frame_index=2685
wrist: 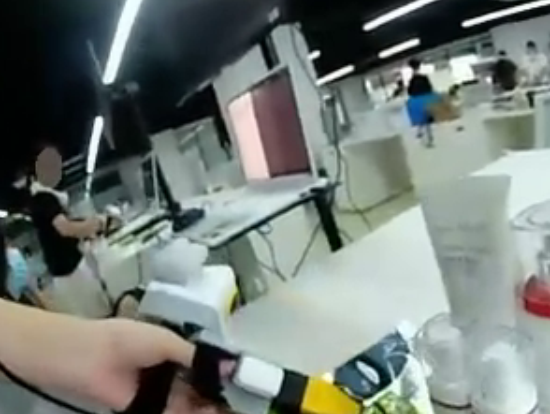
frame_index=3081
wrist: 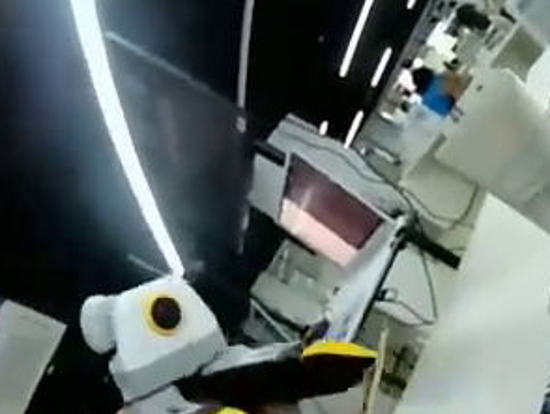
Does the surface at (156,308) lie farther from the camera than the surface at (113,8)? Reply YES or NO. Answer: NO
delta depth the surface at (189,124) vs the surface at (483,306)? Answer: 0.264m farther.
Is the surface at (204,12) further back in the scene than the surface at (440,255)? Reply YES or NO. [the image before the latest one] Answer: YES
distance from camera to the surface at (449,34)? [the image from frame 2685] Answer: 4.612m or so.
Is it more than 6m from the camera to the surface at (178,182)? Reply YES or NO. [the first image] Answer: NO
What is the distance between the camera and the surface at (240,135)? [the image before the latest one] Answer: The surface at (240,135) sits about 0.991m away.
